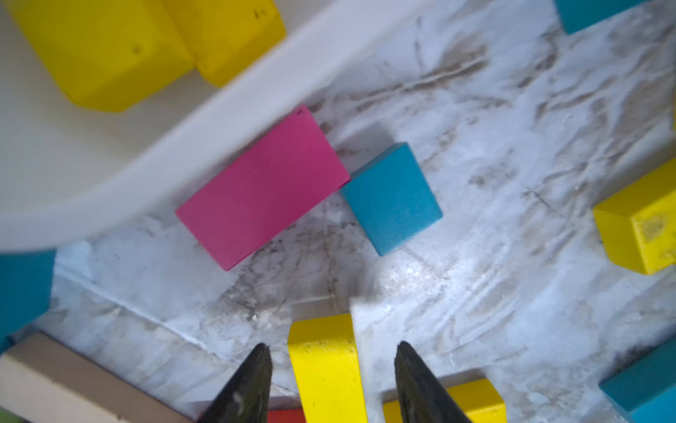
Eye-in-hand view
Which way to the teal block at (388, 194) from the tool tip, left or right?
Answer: Right
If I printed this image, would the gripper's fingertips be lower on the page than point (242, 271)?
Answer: Yes
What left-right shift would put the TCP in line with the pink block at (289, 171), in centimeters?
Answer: Left: 1.5 cm
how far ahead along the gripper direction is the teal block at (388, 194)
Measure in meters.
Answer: 0.017 m
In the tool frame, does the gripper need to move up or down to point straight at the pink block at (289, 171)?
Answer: Up
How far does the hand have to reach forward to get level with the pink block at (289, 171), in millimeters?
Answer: 18 mm
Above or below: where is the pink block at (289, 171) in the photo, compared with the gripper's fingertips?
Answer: Above
